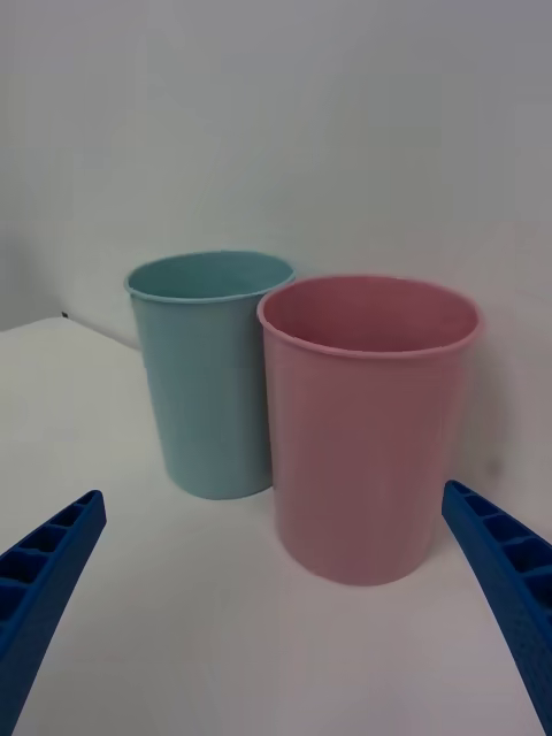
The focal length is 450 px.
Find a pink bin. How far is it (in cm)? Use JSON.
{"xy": [365, 405], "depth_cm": 28.8}
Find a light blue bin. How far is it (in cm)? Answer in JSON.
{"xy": [200, 334], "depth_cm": 37.6}
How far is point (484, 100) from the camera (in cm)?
32.0
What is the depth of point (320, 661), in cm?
32.3
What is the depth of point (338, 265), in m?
0.456
